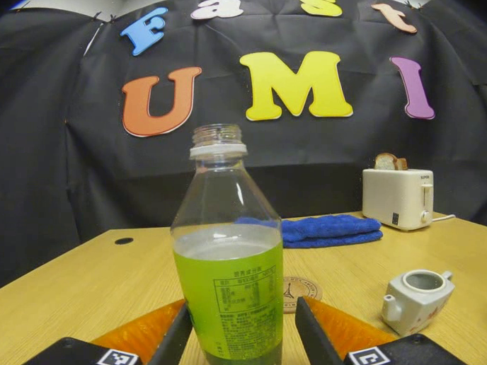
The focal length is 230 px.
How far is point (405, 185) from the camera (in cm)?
40.0
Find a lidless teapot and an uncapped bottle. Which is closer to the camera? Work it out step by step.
Lidless teapot: pixel (416, 300), depth: about 12.7 cm
Uncapped bottle: pixel (230, 262), depth: about 10.5 cm
Depths: 10.5 < 12.7
Closer: uncapped bottle
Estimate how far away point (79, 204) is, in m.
0.67
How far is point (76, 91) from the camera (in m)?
0.61
